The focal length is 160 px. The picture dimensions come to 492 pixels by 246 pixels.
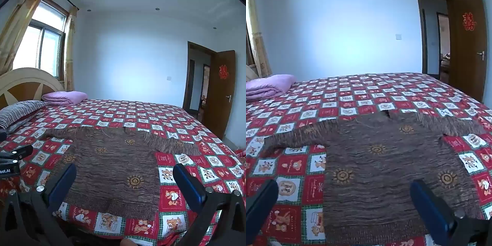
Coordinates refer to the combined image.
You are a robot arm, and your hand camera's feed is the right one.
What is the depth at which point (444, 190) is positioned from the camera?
32.7cm

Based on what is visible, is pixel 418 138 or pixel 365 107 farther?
pixel 365 107

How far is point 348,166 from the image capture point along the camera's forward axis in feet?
1.324

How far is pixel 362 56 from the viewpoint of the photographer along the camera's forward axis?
7.482 ft

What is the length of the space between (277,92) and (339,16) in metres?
1.658

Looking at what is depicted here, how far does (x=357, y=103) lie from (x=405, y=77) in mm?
765

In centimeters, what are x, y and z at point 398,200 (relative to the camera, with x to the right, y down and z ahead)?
(7.0, 16.6, 31.4)

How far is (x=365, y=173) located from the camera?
386 mm

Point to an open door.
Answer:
[469, 44]

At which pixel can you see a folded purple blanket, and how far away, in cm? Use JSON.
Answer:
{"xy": [264, 86], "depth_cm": 101.6}

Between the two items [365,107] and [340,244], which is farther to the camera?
[365,107]

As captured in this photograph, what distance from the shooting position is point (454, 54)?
8.492ft

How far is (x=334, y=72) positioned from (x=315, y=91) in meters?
1.324

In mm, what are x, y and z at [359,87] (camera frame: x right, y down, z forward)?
(-67, -260, 1120)

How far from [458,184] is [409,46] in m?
2.510

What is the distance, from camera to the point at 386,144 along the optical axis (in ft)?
1.628

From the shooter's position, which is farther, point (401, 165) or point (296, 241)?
point (401, 165)

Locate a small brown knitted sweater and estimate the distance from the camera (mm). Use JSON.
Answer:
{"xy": [384, 171], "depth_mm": 392}

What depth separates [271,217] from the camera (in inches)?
9.96

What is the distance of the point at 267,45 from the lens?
6.033 feet
